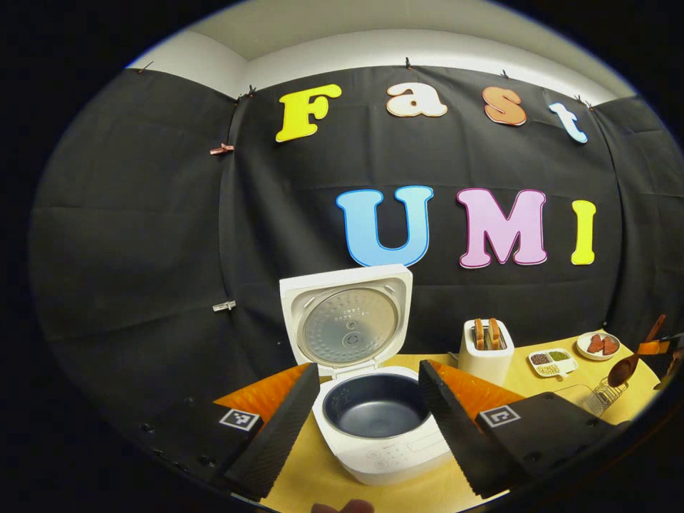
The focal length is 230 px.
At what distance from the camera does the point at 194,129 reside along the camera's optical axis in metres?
0.67

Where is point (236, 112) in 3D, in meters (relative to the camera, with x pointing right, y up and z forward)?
(-0.545, 0.812, 0.835)

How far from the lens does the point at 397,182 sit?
71.9 centimetres

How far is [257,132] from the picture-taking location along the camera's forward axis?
2.724 feet

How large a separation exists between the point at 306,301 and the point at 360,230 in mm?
457

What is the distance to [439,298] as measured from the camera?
2.325 feet

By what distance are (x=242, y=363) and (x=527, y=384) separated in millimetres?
1094

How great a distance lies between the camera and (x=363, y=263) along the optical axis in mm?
770

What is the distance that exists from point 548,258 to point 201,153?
144.1cm

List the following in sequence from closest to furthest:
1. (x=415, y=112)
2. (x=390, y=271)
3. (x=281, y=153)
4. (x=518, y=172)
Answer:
(x=390, y=271) < (x=518, y=172) < (x=415, y=112) < (x=281, y=153)

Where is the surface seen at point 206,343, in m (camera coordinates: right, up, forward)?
(-0.546, -0.384, 0.735)

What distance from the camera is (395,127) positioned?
0.70 meters

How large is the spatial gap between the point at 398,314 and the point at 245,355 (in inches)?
32.42

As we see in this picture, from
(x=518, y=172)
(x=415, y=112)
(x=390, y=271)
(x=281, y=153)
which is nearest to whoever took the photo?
(x=390, y=271)

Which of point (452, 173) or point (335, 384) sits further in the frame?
point (452, 173)

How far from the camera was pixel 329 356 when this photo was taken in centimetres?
41.4

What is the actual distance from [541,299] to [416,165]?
0.73 m

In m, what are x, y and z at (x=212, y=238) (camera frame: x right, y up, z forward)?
(-0.531, 0.085, 0.826)

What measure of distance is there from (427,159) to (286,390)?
0.81 m

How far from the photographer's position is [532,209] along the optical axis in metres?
0.58

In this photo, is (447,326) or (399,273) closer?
(399,273)

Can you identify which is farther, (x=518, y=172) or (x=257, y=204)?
(x=257, y=204)

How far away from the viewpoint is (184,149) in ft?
2.15
